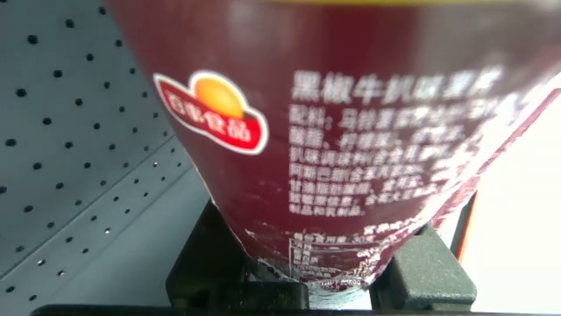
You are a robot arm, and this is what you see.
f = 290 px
Input: Would you say point (483, 196) is behind point (479, 273), depth-wise, from the camera's view? (Y/N)
Output: Y
Input: What distance separates point (479, 273) from point (483, 196)? Answer in cm.
Output: 9.1 centimetres
